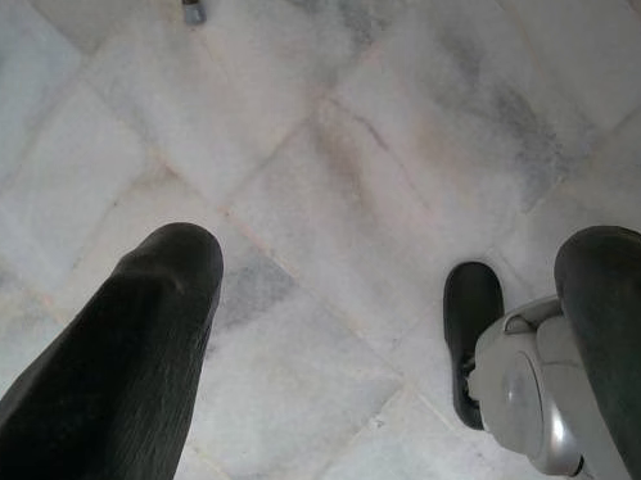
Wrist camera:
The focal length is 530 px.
> how far is it the pale marble floor @ <364, 111> to the point at <448, 336>
In inches, please.
11.2 in
> What depth does the camera see the pale marble floor @ <364, 111> at (inches)?
24.7 in
> Distance between the point at <269, 472> and the point at <333, 58> please
In inches, please.
20.2 in
